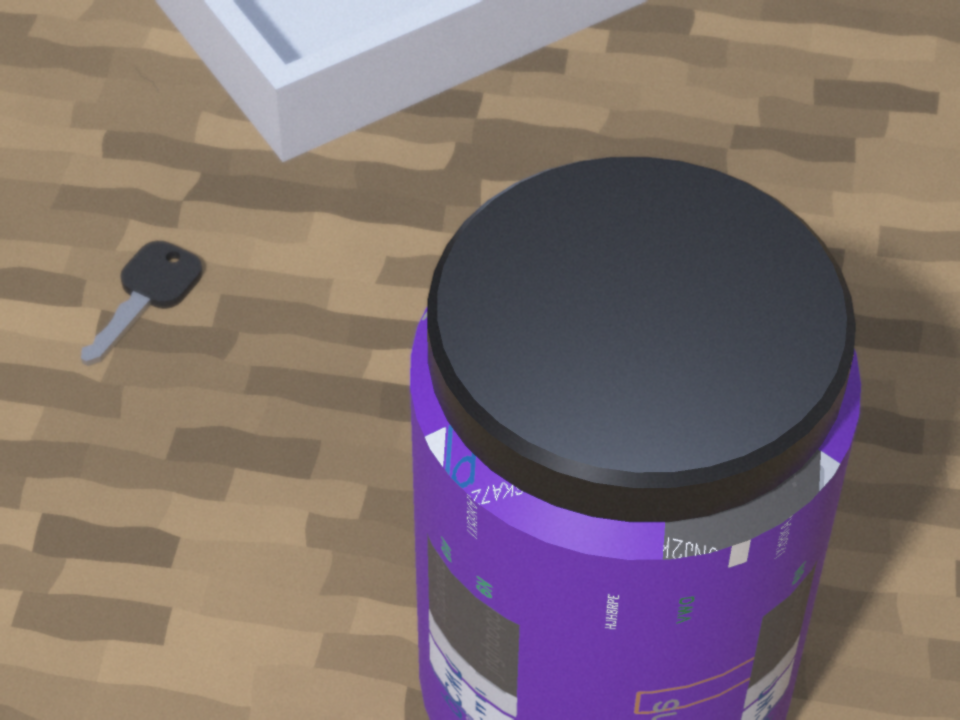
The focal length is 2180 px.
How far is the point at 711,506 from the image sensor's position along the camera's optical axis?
1.296ft

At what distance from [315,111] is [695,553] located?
25.6 cm

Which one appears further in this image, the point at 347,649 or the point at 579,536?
the point at 347,649

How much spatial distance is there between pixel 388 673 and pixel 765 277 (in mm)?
158

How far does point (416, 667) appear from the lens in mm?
522

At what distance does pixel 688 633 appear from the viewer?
42.2cm

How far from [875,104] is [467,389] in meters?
0.280

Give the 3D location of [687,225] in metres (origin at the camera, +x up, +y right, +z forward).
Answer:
(0.026, 0.040, 0.424)

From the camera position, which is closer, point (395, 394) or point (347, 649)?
point (347, 649)

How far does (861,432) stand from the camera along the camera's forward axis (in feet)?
1.856

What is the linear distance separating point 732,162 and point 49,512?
0.218 metres

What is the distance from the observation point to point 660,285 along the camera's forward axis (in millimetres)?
414

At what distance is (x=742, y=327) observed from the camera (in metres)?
0.408

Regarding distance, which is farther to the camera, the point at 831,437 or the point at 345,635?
the point at 345,635

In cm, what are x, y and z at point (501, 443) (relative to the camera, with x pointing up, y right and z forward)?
(-1.5, 0.4, 39.4)

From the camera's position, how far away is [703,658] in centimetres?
43.2

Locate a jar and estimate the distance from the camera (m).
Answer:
(626, 447), 0.391 m

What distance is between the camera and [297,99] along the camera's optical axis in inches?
23.96
